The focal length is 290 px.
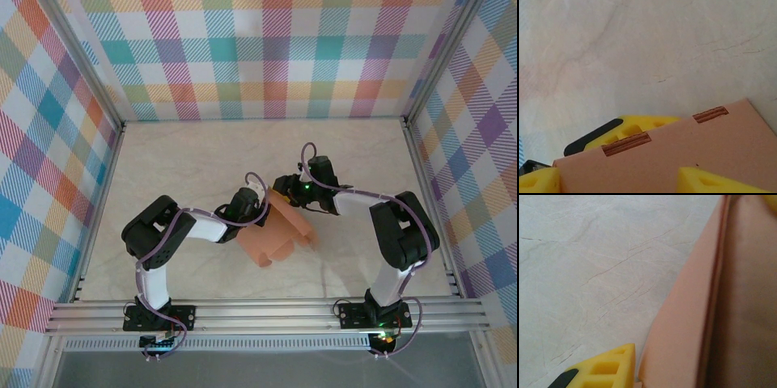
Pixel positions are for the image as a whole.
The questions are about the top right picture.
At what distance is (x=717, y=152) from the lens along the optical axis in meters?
0.126

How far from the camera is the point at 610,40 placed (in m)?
0.245

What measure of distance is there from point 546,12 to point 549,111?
5.89 inches

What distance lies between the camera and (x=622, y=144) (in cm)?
11.3

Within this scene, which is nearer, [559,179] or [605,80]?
[559,179]

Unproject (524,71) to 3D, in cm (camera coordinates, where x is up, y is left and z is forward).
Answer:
(4.6, 22.8, 50.2)

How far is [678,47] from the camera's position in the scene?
0.181 meters

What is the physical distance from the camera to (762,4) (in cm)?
13.4

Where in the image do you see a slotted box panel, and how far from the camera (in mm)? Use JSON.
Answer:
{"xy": [625, 190], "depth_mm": 102}

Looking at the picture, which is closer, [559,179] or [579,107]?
[559,179]

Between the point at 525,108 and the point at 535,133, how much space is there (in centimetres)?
6.6

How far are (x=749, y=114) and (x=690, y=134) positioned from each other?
3.6 cm

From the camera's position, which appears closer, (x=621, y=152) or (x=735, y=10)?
(x=621, y=152)

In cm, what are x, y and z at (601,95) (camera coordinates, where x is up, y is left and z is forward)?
(0.1, 4.6, 27.8)

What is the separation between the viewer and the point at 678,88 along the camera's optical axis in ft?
0.619

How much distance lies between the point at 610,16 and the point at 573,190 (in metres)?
0.174

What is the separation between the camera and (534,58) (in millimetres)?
438

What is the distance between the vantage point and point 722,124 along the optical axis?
13.8cm
